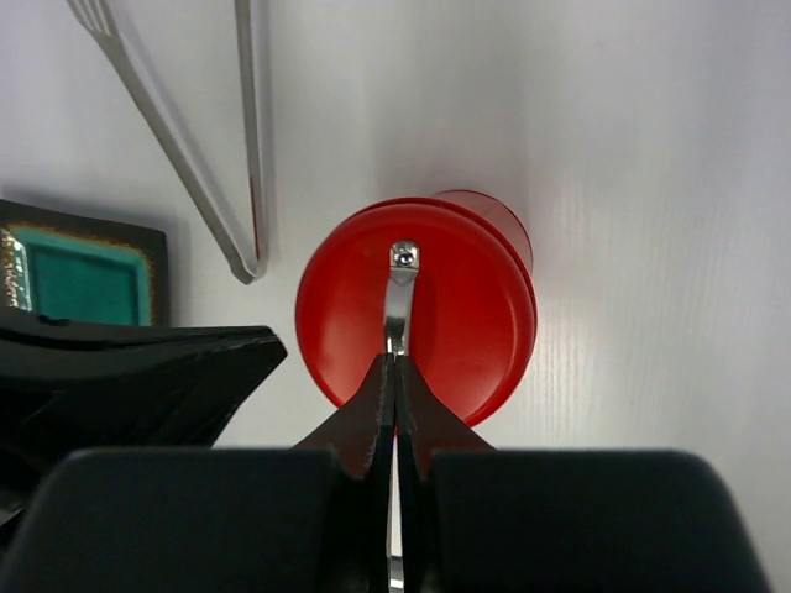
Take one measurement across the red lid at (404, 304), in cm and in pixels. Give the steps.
Real size ≈ 10.2 cm
Edges: (299, 289), (535, 324)
Apparent size = √((535 - 299)² + (324 - 289)²) = 239 px
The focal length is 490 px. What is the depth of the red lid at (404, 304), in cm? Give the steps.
Depth = focal length × real size / apparent size = 490 × 10.2 / 239 = 20.9 cm
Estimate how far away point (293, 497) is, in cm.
3.2
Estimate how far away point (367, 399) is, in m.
0.103
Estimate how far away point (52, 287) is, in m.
0.452
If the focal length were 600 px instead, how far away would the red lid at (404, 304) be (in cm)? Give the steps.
Depth = focal length × real size / apparent size = 600 × 10.2 / 239 = 25.6 cm
